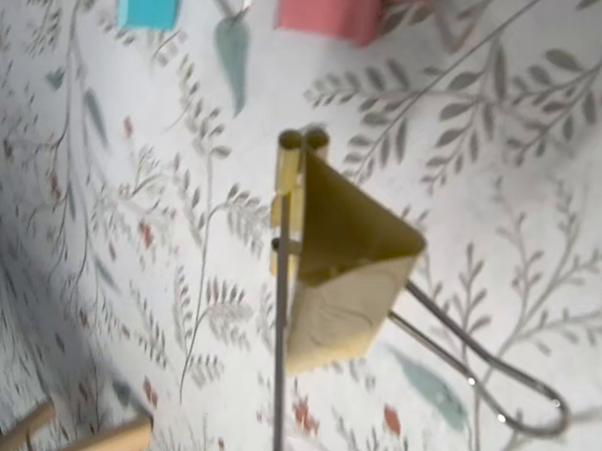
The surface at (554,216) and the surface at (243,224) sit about 0.118 m from each other.
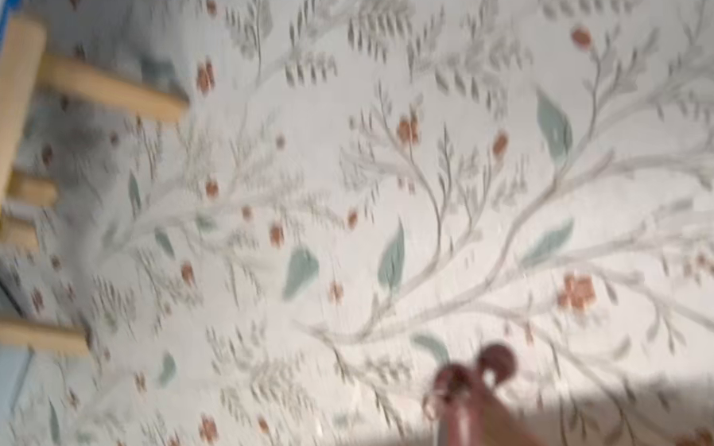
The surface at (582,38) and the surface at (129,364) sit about 0.340 m from each other.
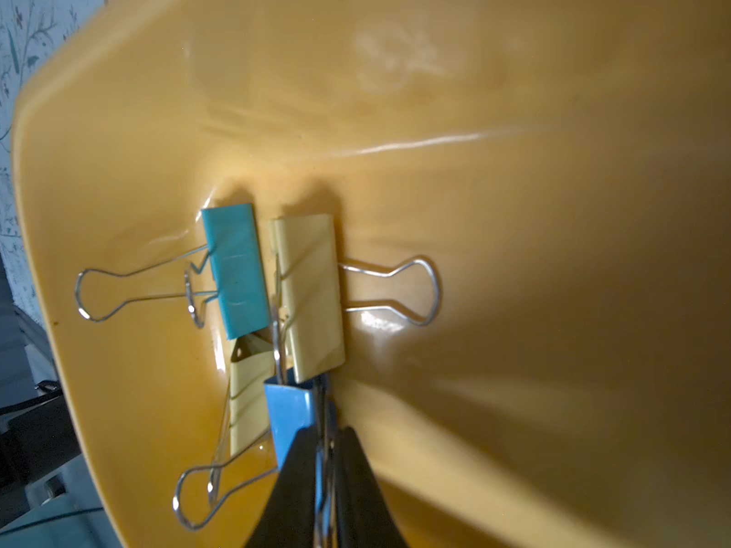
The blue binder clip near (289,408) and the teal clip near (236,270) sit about 0.052 m from each other.
